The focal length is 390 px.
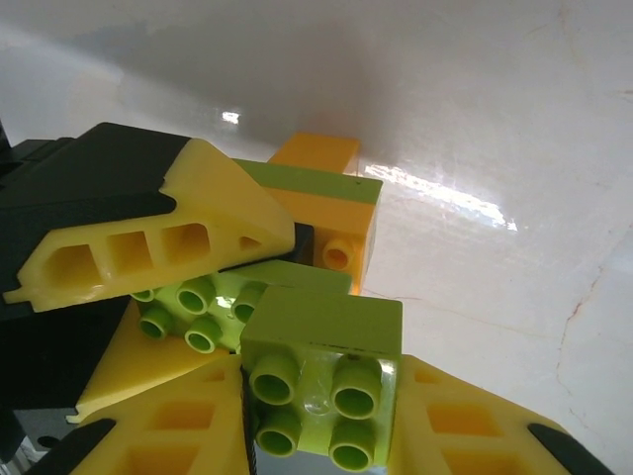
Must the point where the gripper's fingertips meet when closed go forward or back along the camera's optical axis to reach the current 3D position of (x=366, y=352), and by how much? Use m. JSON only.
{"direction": "back", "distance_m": 0.021}

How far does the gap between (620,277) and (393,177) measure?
117mm

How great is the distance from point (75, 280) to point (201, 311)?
1.17 inches

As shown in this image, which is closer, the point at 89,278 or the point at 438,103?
the point at 89,278

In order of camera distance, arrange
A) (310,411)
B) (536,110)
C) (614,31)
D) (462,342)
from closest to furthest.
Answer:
1. (310,411)
2. (614,31)
3. (536,110)
4. (462,342)

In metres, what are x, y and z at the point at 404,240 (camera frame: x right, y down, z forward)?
(0.047, 0.002, 0.203)

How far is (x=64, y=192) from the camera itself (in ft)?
0.265

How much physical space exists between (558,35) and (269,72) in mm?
112

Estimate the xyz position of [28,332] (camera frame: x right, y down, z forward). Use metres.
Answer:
(-0.085, 0.028, 0.115)

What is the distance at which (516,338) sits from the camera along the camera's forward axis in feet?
0.723

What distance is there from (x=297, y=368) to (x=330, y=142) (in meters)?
0.120

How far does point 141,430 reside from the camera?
61 mm

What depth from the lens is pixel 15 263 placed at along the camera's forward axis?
0.078m

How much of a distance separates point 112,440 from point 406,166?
15.5cm

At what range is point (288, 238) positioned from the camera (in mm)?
105

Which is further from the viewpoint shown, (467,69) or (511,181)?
(511,181)

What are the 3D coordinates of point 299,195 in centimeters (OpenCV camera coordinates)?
(-0.5, -1.4, 12.9)

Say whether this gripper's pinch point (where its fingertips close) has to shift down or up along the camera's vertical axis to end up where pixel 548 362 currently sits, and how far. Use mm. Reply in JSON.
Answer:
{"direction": "down", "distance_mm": 39}

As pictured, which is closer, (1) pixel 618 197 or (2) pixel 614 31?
(2) pixel 614 31

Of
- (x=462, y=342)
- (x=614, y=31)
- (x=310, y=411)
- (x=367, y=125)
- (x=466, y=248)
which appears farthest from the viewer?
(x=462, y=342)

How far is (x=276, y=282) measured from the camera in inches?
3.77

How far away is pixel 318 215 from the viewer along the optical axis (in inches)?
4.74

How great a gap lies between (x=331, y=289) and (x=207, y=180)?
0.040 m

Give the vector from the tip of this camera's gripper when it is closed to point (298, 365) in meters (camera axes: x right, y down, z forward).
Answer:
(-0.005, -0.008, -0.018)

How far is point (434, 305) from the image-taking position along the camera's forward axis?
22.3 centimetres

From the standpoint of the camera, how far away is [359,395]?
2.96 inches

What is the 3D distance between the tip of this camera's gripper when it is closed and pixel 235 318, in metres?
0.026
